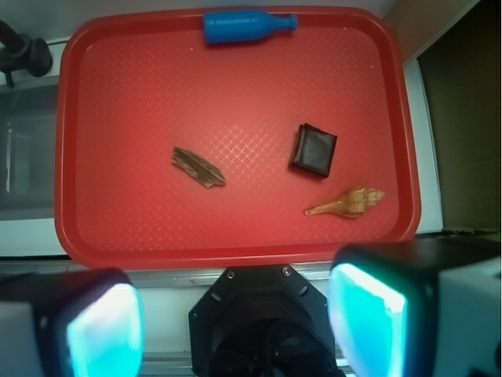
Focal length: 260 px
Is the tray at (126, 101)'s width bigger than 10 cm? Reply YES or NO. -> YES.
Give an estimate of the overall length of the tray at (126, 101). -> 40.8 cm.
Say how far the shell at (349, 202) is from the tray at (126, 101). -> 27.7 cm.
